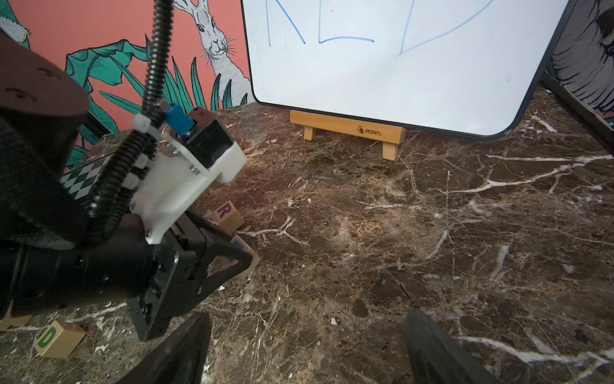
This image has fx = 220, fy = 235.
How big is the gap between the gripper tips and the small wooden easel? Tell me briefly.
26 cm from the fingertips.
